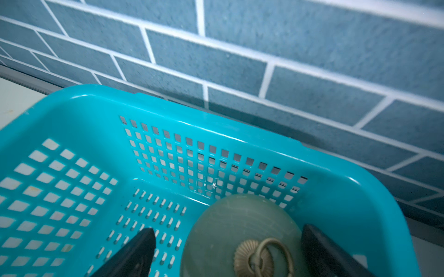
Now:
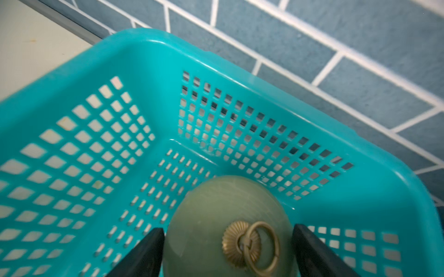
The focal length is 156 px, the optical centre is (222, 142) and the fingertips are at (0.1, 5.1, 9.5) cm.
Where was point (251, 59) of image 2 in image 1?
[198, 85]
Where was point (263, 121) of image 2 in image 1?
[205, 148]
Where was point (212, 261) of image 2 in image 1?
out of view
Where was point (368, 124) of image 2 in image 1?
[330, 125]
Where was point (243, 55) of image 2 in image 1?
[189, 82]
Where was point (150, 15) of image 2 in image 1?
[103, 65]
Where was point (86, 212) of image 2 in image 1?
out of view
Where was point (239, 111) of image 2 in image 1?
[180, 142]
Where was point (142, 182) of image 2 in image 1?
[108, 230]
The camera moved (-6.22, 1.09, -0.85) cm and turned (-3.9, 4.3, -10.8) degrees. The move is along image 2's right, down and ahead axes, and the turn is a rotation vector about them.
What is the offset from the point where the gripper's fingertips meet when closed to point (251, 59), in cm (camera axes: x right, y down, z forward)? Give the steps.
In image 1: (198, 85)
Lens distortion: small
Corrected for the turn = (198, 85) rotated by (3.9, -4.3, 10.8) degrees = (198, 67)
Parallax in x = 198 - 251 = -53 px
Pixels from centre = 198 - 222 = -24 px
Depth = (focal length × move right - pixels from centre × move ahead) / parallax = (156 × (-6.22) - (-24) × (-0.85)) / (-53) = (-970.32 - 20.4) / (-53) = -990.72 / (-53) = 18.7 cm
Right of the camera ≈ 3.5 cm
Down from the camera ≈ -9.3 cm
From the fingertips = (right, down, depth) - fingertips = (3.5, -9.3, 18.7) - (0.1, 5.1, 9.5) = (3.4, -14.4, 9.2) cm
Is that point where the fingertips would close? no
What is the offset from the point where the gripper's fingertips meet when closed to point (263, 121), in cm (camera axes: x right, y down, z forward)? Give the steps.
In image 1: (205, 148)
Lens distortion: small
Corrected for the turn = (205, 148) rotated by (3.9, -4.3, 10.8) degrees = (193, 133)
Parallax in x = 193 - 263 = -70 px
Pixels from centre = 193 - 222 = -29 px
Depth = (focal length × move right - pixels from centre × move ahead) / parallax = (156 × (-6.22) - (-29) × (-0.85)) / (-70) = (-970.32 - 24.65) / (-70) = -994.97 / (-70) = 14.2 cm
Right of the camera = (x - centre x) × depth / focal length = (263 - 222) × 14.2 / 156 = 3.7 cm
Down from the camera = (y - centre y) × depth / focal length = (121 - 142) × 14.2 / 156 = -1.9 cm
From the fingertips = (right, down, depth) - fingertips = (3.7, -1.9, 14.2) - (0.1, 5.1, 9.5) = (3.6, -7.0, 4.7) cm
Is that point where the fingertips would close? no
